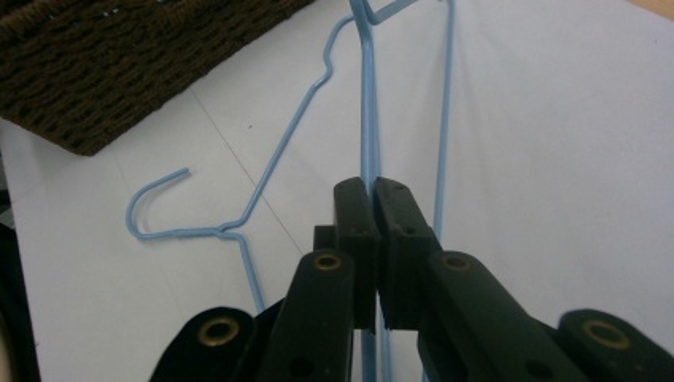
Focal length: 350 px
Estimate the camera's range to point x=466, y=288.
~6.3 cm.
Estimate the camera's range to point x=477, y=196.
~22.0 cm.
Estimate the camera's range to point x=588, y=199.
~20.3 cm.
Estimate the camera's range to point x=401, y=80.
~27.2 cm.
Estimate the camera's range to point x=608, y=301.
~18.1 cm.
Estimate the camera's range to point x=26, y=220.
~30.8 cm.
